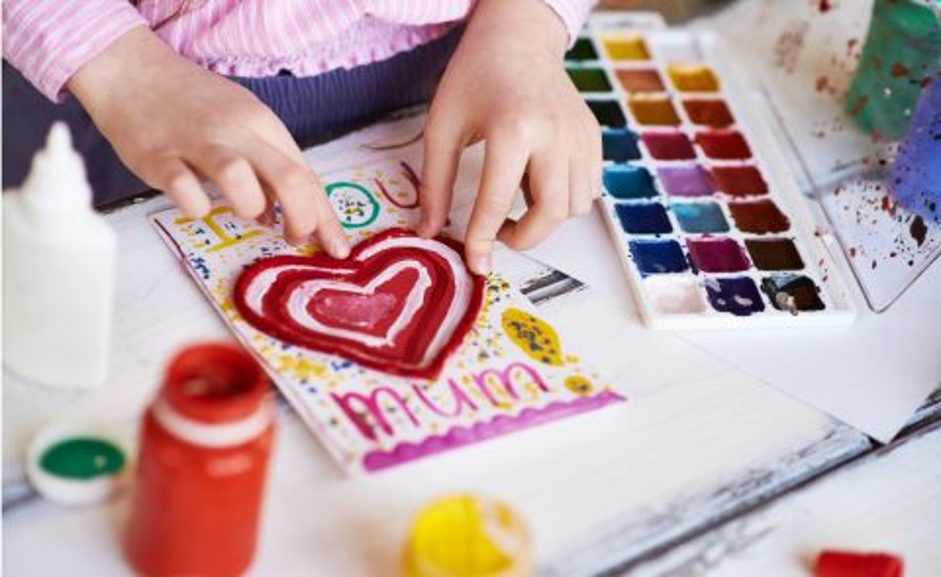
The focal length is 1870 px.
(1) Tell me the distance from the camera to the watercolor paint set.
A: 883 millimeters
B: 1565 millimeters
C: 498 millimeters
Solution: A
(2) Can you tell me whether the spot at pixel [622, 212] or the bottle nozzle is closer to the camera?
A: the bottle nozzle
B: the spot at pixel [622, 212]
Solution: A
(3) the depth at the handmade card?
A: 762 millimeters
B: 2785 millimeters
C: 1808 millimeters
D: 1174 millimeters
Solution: A
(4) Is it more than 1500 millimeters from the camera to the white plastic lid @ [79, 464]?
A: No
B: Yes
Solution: A
